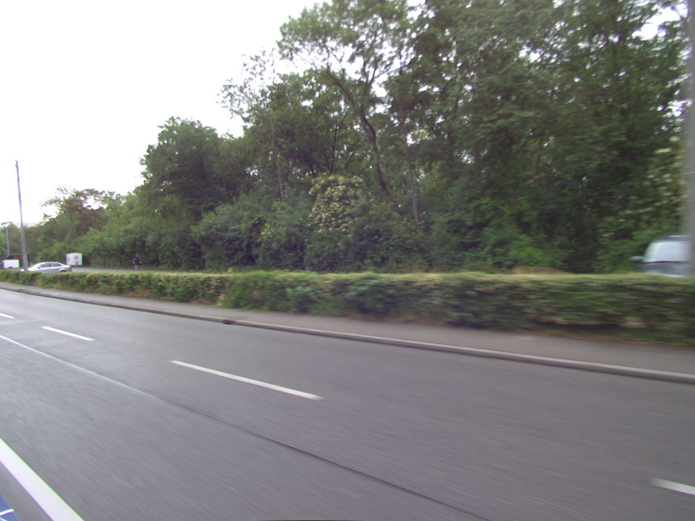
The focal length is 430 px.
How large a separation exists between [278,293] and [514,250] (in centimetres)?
1343

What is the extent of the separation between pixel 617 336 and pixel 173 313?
34.9 feet

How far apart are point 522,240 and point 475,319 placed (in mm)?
14338

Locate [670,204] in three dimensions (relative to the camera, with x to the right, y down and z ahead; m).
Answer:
(12.84, -2.20, 18.44)

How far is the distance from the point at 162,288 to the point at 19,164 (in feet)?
80.3

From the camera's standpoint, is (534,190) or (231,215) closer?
(534,190)

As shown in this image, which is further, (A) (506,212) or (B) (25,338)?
(A) (506,212)

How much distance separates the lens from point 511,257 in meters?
20.6

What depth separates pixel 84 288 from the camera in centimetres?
2105

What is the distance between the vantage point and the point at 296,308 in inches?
448

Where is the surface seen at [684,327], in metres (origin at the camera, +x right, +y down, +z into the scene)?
(4.88, 0.94, 6.72)

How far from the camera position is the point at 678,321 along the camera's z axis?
6.92 meters

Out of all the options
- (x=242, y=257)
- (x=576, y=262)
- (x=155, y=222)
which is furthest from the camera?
(x=155, y=222)

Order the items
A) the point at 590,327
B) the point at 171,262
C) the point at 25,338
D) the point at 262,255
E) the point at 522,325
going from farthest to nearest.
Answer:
the point at 171,262, the point at 262,255, the point at 25,338, the point at 522,325, the point at 590,327

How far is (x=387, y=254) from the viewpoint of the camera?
968 inches

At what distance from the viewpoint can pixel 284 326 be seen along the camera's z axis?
31.5ft

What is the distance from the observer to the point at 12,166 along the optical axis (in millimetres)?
30374

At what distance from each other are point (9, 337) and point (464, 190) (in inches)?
786

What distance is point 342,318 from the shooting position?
10153mm

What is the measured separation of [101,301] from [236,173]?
3263 centimetres

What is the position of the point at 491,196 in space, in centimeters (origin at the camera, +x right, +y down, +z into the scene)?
(724, -317, 2258)

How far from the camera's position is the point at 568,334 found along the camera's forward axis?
295 inches

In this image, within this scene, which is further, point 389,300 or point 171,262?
point 171,262
